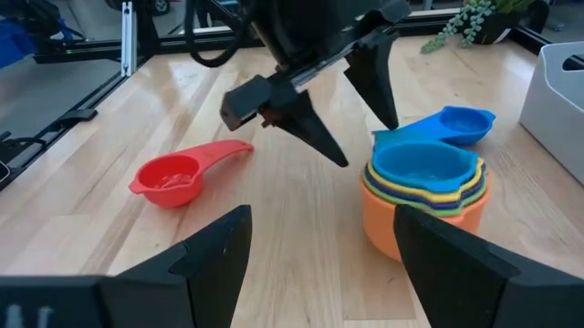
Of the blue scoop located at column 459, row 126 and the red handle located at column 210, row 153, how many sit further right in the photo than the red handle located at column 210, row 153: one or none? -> one
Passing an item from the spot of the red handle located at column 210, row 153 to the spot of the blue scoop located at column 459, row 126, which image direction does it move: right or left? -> right
